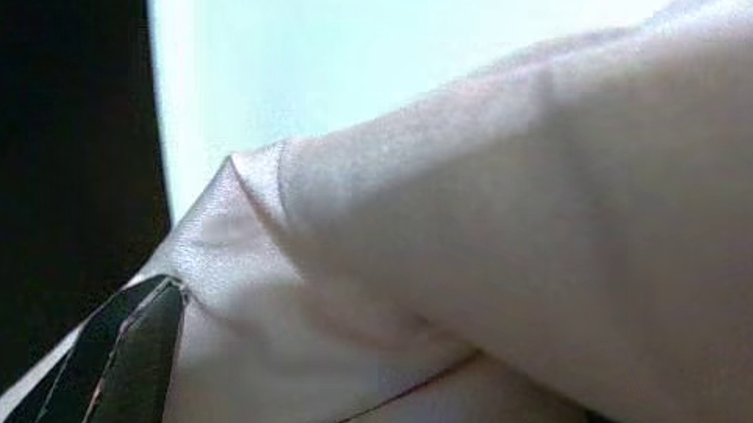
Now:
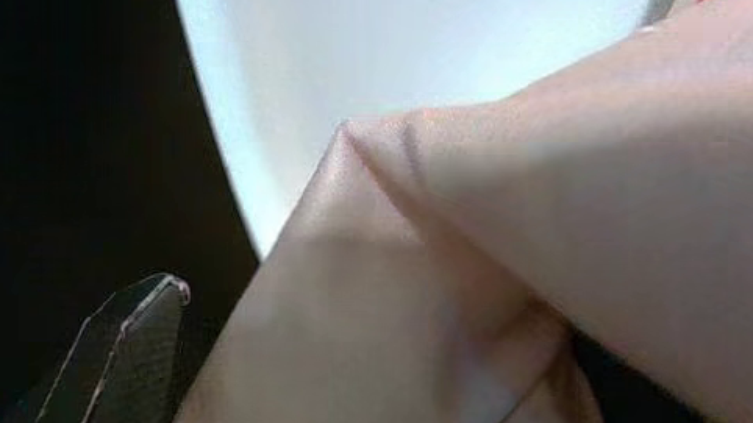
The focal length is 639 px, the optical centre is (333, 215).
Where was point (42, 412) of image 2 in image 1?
on the gripper
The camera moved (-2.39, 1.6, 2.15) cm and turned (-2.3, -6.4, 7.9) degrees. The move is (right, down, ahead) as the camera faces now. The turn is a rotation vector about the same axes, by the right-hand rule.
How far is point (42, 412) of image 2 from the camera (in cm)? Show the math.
In image 1: it moves with the camera, so can't triangulate
Depth: about 7.4 cm
